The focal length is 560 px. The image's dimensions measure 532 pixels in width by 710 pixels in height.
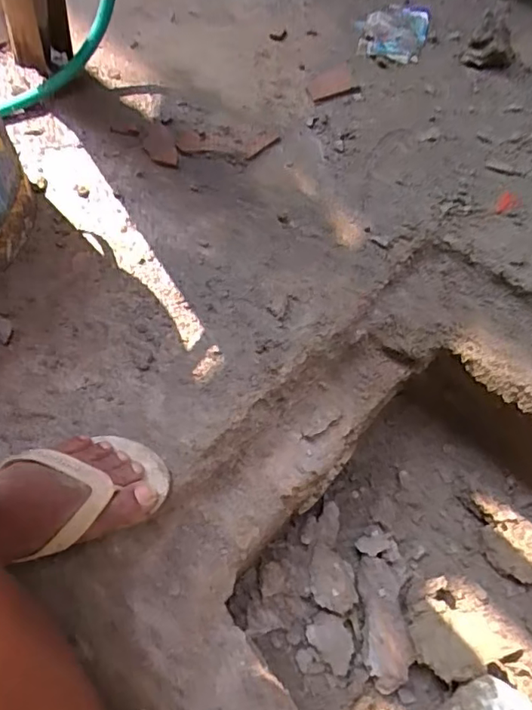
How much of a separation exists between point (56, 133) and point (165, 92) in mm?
164

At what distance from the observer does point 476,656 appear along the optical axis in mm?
601

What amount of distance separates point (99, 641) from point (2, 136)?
53.0 cm

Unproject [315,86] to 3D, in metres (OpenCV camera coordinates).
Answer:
(0.070, -0.386, 0.809)

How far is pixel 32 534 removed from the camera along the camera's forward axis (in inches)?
18.77

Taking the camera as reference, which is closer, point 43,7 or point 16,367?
point 16,367

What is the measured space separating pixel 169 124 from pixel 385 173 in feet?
1.00

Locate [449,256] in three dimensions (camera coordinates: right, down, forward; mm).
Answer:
(222, -119, 687)

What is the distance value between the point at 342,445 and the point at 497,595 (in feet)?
0.97

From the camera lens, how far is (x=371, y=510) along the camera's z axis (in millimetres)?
760

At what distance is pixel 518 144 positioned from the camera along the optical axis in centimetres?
73.7

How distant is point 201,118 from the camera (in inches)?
30.68

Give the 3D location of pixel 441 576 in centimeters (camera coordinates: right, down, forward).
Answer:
(21.6, 27.3, 70.1)

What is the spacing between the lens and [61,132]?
763 mm

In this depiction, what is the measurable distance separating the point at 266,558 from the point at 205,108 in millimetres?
612

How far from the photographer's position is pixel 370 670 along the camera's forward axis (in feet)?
2.13

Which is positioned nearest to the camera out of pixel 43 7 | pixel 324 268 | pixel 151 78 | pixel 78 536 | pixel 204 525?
pixel 78 536

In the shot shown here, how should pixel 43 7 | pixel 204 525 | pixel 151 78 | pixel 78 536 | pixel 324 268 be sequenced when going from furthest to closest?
pixel 151 78 > pixel 43 7 > pixel 324 268 > pixel 204 525 > pixel 78 536

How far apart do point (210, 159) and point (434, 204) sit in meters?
0.29

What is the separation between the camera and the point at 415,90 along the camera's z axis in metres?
0.80

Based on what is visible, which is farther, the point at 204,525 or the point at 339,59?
the point at 339,59

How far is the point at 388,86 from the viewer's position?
2.645ft

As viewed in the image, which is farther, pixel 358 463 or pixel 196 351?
pixel 358 463
